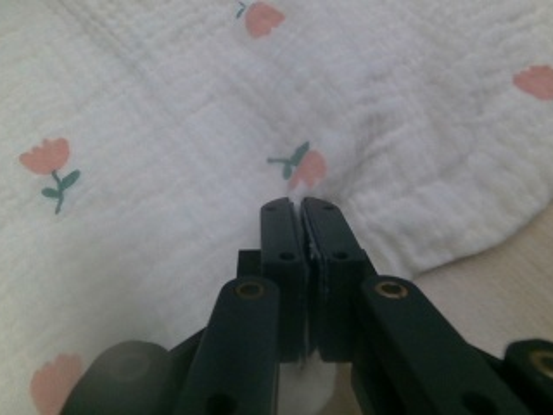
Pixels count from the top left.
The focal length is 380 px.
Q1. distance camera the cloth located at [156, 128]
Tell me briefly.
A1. The z-distance from the camera to the cloth located at [156, 128] is 13.3 cm.

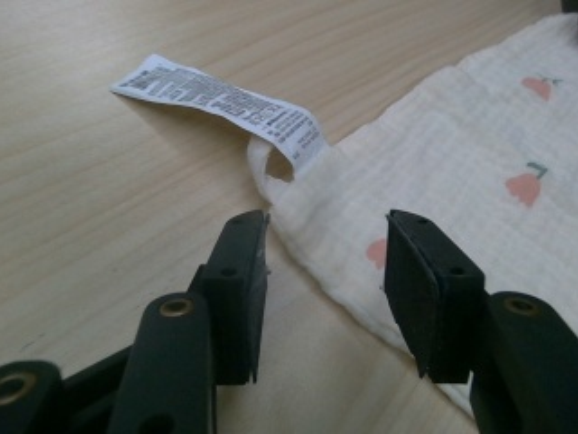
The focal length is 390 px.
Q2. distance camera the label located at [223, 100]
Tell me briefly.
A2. The z-distance from the camera to the label located at [223, 100] is 16.0 cm.

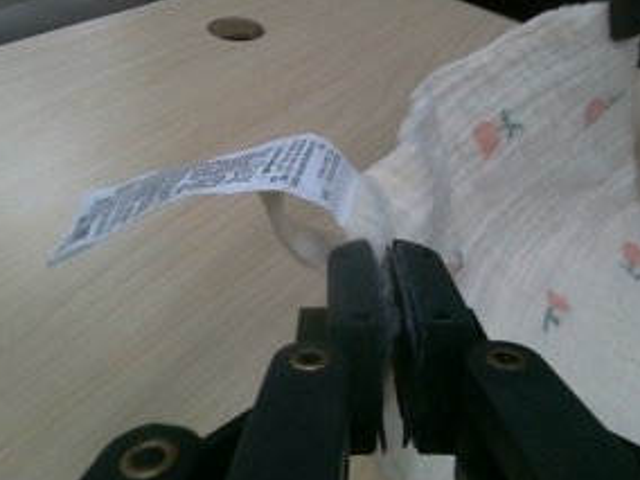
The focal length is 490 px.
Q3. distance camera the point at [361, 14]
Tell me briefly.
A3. The z-distance from the camera to the point at [361, 14] is 48.5 cm.

